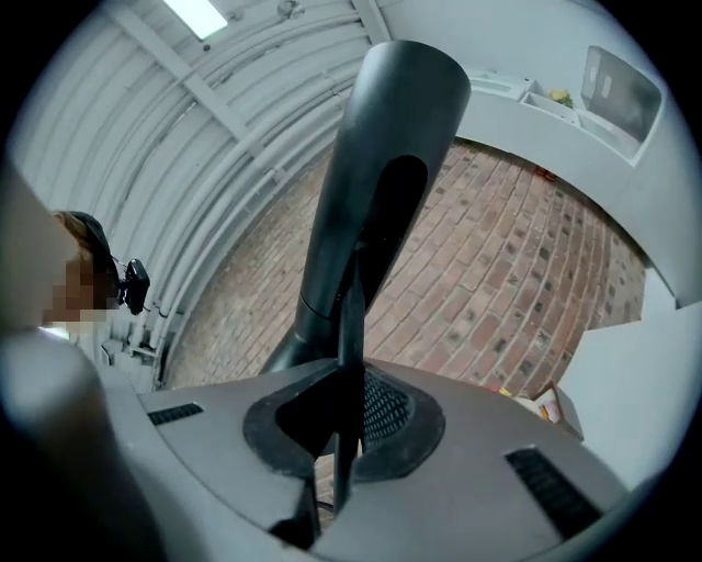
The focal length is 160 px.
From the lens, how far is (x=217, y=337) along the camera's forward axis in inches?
33.49

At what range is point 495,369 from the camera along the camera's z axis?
0.342 metres

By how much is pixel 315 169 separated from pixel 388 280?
101.2cm

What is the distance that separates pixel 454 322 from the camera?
0.437m

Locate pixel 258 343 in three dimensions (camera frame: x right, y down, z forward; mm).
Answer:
(-444, 303, 695)

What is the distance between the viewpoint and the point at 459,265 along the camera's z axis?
19.11 inches

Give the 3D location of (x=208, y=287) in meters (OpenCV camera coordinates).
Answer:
(-1.185, 0.068, 1.123)

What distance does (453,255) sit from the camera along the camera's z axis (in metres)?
0.504

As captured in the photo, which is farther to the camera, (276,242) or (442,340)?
(276,242)

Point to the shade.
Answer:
(378, 188)

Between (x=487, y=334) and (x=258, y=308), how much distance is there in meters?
0.946

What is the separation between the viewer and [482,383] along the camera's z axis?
344 millimetres

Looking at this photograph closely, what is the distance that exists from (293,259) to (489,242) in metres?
0.824

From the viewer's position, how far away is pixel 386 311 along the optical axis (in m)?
0.530

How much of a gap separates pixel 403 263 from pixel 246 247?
1.045 meters

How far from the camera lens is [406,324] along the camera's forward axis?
491 millimetres

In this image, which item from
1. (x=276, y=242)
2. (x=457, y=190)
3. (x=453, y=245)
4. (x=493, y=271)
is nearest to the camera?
(x=493, y=271)

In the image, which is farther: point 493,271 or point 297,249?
point 297,249
